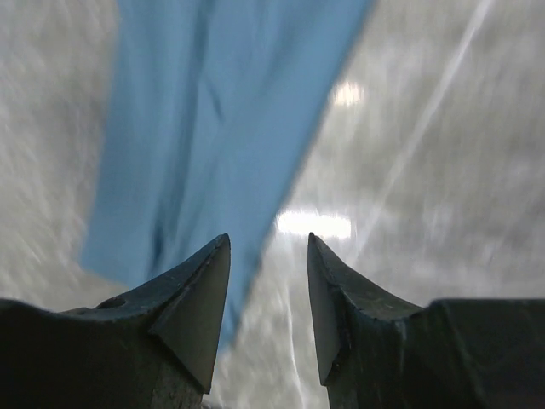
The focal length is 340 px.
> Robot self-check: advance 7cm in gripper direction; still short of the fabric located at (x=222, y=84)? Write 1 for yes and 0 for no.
1
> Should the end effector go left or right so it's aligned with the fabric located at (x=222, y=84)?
Left.
